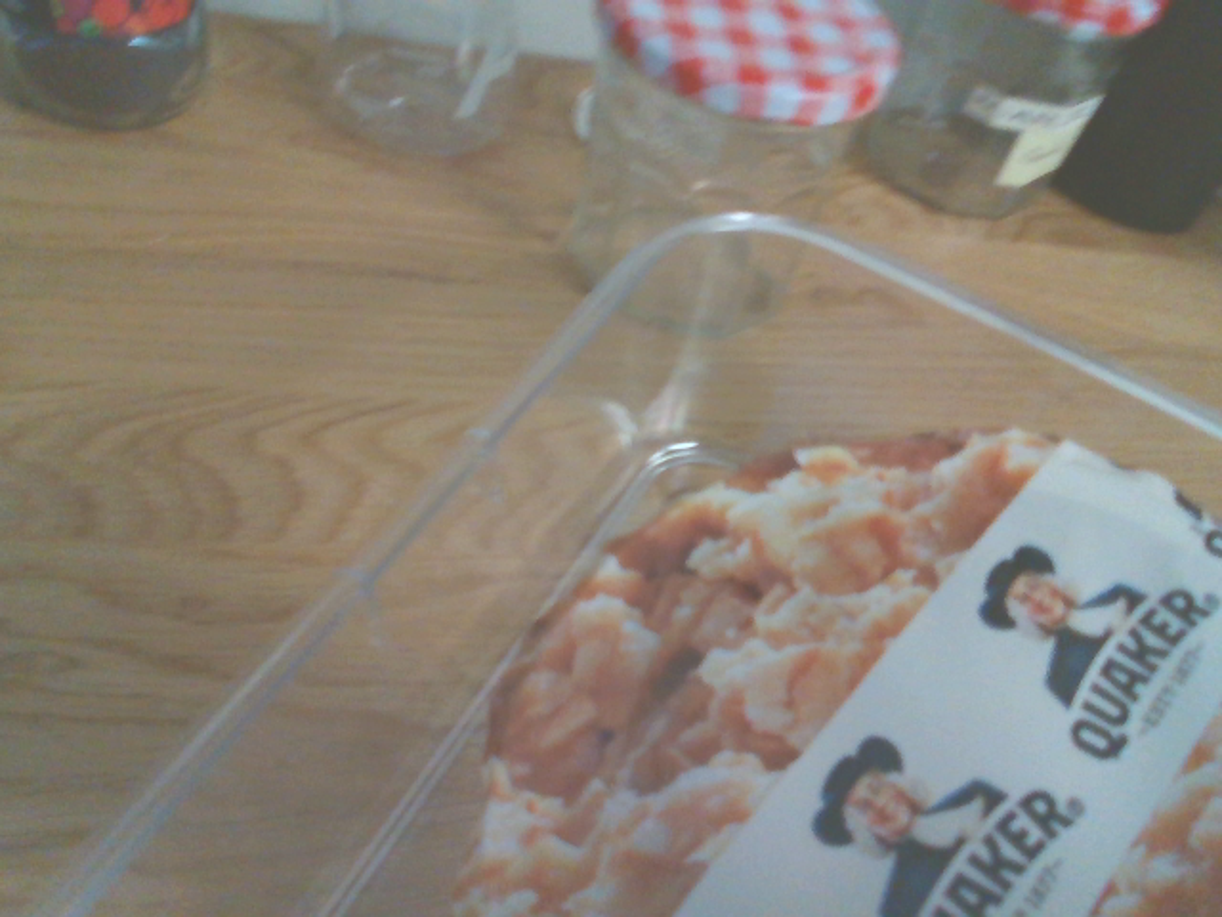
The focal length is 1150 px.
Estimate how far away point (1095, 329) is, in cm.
40.9
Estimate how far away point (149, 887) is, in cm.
22.4
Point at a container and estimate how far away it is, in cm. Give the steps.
Location: (413, 71)
Edge pixels: (319, 78), (512, 78)
Apparent size = 512 - 319 = 193 px
Physical size ≈ 6.4 cm
Depth = focal length * physical size / apparent size = 1150 * 6.4 / 193 = 38.1 cm
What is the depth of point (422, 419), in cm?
31.8
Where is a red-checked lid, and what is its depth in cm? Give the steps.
Location: (791, 62)
Edge pixels: (634, 63), (898, 63)
Apparent size = 898 - 634 = 264 px
Physical size ≈ 7.3 cm
Depth = focal length * physical size / apparent size = 1150 * 7.3 / 264 = 31.8 cm
